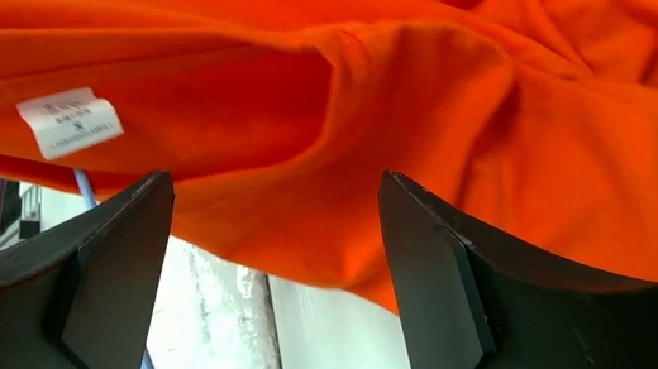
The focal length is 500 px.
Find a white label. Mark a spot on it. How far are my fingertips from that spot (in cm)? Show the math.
Where the fingertips would meet: pixel (274, 181), depth ~ 14.9 cm
White label: pixel (71, 120), depth ~ 15.7 cm
Ahead = object depth - fingertip depth = 15.7 - 14.9 = 0.8 cm
Right of the fingertips ~ -6.4 cm
Down from the fingertips ~ -1.8 cm
Total distance = sqrt(ahead**2 + right**2 + down**2) = sqrt(0.8**2 + (-6.4)**2 + (-1.8)**2) = 6.7 cm
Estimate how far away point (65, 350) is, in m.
0.076
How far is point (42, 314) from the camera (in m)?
0.069
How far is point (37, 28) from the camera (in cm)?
16.6
